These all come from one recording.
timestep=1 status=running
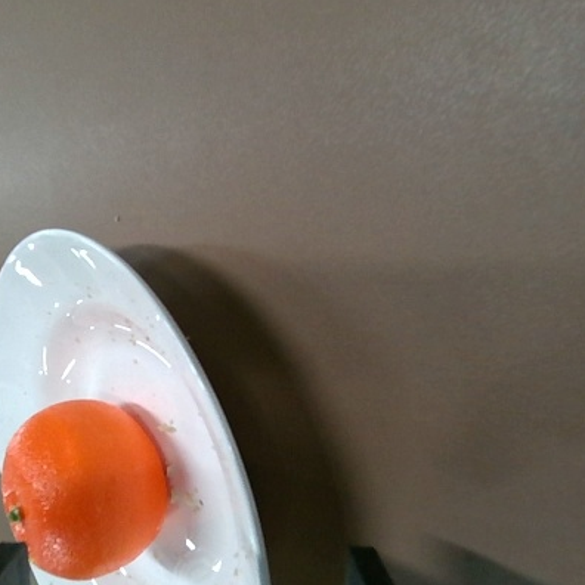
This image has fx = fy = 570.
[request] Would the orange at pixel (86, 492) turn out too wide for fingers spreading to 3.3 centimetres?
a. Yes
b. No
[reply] a
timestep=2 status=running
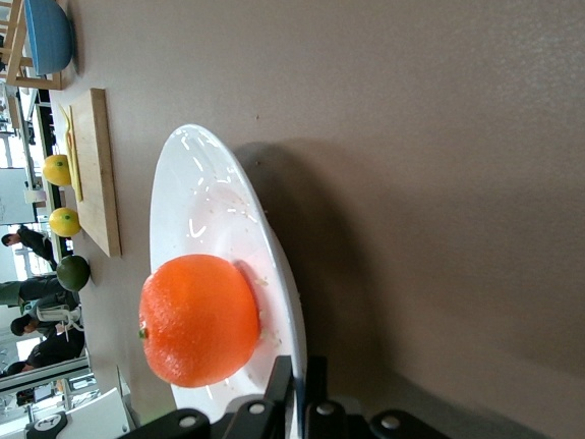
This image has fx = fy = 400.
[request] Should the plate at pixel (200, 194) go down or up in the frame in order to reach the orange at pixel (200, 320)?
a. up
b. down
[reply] b
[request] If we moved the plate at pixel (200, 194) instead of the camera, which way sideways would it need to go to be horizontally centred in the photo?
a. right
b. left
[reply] a
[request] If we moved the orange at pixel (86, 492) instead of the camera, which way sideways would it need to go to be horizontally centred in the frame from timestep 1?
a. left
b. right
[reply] b
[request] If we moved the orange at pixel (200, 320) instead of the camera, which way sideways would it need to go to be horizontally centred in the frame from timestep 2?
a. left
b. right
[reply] b
